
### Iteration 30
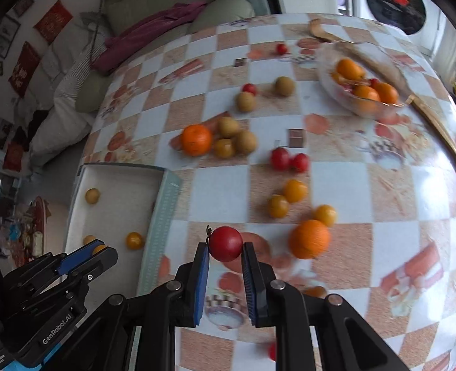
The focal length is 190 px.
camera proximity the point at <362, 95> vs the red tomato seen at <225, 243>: The red tomato seen at <225, 243>.
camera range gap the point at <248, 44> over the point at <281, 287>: 211 millimeters.
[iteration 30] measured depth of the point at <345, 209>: 160 millimeters.
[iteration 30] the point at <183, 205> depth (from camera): 218 millimeters.

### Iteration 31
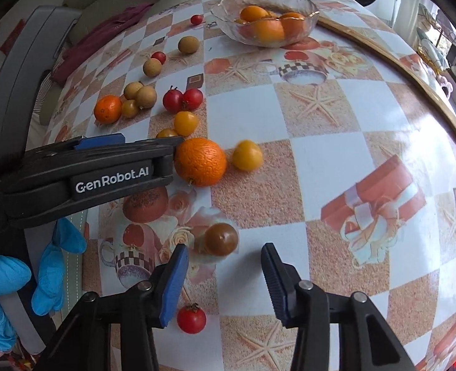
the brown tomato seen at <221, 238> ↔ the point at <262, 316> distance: 64 millimeters.

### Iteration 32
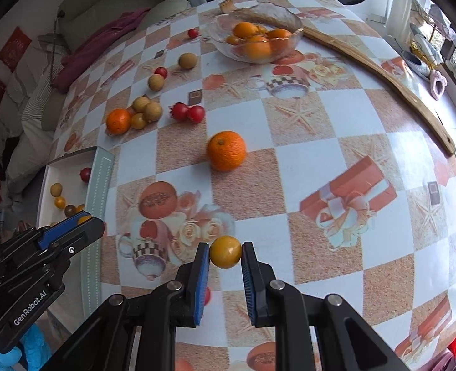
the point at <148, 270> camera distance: 179 millimeters.
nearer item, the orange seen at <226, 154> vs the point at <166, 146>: The orange seen at <226, 154>.
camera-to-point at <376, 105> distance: 159 millimeters.
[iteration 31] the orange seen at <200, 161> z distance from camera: 120 millimeters.
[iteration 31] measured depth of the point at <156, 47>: 243 millimeters.
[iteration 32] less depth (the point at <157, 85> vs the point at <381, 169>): The point at <381, 169>.
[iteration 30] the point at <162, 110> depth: 286 millimeters.
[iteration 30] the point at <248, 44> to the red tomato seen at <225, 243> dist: 342 millimeters.
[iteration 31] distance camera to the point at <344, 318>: 51 millimeters.
